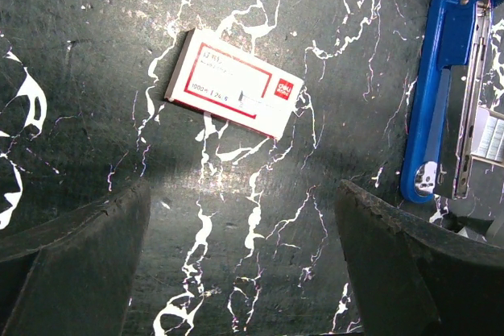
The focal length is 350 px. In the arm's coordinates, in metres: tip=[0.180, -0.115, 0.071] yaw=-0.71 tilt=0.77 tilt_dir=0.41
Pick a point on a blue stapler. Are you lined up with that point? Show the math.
Blue stapler: pixel (436, 168)
Where the gripper would land, going straight down: (202, 157)
Error right in the image ≈ 0.169 m
Error up in the image ≈ -0.019 m
Image right, in the arm's axes = (cos(yaw), sin(yaw)) = (cos(-0.71), sin(-0.71)) = (0.758, -0.652)
Image up, in the arm's axes = (-sin(yaw), cos(yaw)) = (0.652, 0.758)
Move = error right × image right + error up × image up = 0.169 × (0.758, -0.652) + (-0.019) × (0.652, 0.758) = (0.116, -0.125) m
New position = tip + move = (0.180, -0.115) + (0.116, -0.125) = (0.296, -0.240) m
Distance to move = √(0.116² + (-0.125)²) = 0.171 m
Lined up (within 0.02 m)? 0.171 ≥ 0.02, so no
